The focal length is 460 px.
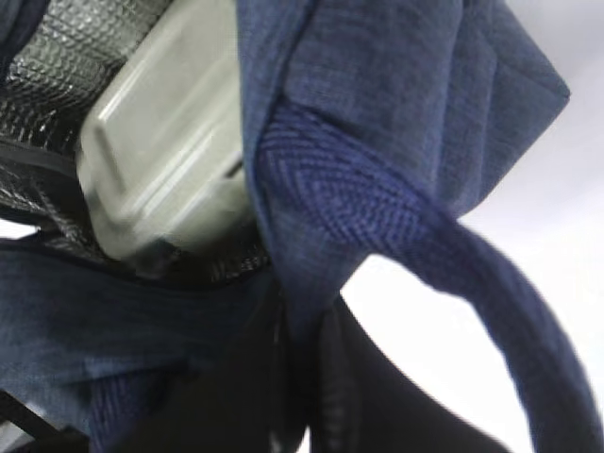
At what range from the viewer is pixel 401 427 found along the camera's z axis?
0.201ft

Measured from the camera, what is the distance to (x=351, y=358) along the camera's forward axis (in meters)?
0.080

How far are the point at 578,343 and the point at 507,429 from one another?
67 mm

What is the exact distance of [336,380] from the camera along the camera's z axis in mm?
76

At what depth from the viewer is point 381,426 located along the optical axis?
61 mm

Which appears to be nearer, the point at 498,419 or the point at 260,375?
the point at 260,375

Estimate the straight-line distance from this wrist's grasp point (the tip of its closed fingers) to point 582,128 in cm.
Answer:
21.7

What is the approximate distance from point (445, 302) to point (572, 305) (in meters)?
0.068

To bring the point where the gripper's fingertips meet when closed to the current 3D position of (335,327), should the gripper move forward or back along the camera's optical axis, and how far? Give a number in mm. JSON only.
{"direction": "back", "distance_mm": 30}

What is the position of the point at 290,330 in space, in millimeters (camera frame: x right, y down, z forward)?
(-3, 25, 95)

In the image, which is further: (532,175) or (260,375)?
(532,175)

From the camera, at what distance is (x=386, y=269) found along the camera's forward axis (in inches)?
11.52

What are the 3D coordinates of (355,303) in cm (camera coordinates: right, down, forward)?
(3.3, 6.1, 30.0)

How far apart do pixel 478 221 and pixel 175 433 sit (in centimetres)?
24.7

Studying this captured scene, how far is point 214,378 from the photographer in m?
0.075

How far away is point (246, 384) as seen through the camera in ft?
0.238

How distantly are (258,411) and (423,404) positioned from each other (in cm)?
2.4

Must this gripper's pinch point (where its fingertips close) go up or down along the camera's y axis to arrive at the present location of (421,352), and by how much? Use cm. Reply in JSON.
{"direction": "down", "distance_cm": 6.4}

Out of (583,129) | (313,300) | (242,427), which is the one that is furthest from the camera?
(583,129)

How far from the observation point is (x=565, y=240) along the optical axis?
263 mm

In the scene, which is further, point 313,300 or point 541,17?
point 541,17

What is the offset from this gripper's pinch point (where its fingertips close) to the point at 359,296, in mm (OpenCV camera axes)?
(37, 31, 178)

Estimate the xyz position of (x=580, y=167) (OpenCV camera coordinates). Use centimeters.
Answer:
(15.3, -2.3, 25.8)

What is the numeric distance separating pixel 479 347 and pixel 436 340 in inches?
0.98

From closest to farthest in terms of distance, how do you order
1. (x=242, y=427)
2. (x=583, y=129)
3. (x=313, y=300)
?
1. (x=242, y=427)
2. (x=313, y=300)
3. (x=583, y=129)

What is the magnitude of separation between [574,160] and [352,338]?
228mm

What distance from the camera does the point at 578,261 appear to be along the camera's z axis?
0.262 meters
